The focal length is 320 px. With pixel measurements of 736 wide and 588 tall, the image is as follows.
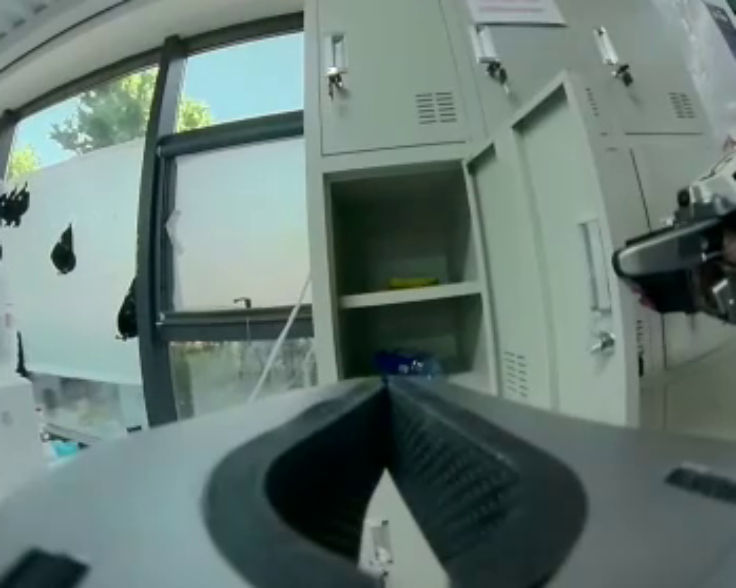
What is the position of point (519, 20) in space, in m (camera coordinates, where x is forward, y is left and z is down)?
(0.454, -0.313, -0.545)

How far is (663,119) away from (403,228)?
67.7cm

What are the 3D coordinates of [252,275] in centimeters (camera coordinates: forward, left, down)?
(128.8, 48.0, -6.9)

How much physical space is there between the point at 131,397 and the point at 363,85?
179.7 centimetres

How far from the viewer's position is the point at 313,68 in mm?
494

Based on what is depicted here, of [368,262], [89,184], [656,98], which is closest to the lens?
[656,98]

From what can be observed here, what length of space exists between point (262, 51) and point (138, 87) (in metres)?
0.789

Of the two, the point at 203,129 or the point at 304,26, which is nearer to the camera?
the point at 304,26

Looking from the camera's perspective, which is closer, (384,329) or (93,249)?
(384,329)

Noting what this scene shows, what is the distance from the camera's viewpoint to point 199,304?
1318 millimetres

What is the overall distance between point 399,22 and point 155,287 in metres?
1.375

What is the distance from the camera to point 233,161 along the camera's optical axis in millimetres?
1279

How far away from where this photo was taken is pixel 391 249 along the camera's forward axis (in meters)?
0.861

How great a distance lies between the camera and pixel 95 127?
1386mm

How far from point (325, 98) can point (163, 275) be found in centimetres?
118.7

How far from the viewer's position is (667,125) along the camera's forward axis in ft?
1.436

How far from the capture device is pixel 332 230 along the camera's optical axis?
1.698 ft

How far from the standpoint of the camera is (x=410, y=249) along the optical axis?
33.77 inches

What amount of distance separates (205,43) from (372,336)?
1735mm

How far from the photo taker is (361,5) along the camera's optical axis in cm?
48.0

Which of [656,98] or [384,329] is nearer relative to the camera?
[656,98]

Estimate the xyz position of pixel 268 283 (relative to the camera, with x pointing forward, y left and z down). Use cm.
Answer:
(128.3, 40.4, -3.6)

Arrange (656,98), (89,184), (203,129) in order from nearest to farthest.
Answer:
(656,98), (203,129), (89,184)
